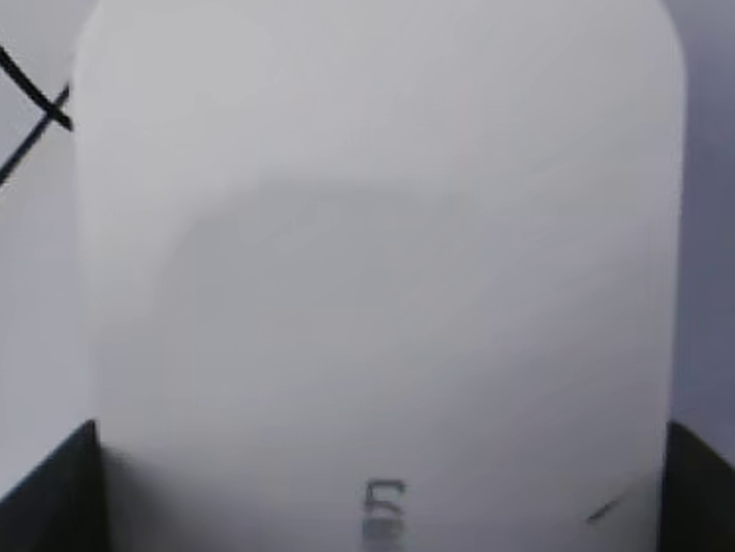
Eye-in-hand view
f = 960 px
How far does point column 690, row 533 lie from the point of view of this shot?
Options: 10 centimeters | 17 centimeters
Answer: 10 centimeters
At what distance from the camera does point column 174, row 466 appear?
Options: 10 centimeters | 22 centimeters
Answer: 10 centimeters
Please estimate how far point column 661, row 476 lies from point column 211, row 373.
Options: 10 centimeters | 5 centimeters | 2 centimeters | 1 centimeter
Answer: 5 centimeters
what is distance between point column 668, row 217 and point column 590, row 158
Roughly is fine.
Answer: 1 centimeter.
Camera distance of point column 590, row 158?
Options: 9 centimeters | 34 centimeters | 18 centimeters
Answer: 9 centimeters
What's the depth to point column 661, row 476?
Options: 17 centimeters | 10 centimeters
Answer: 10 centimeters
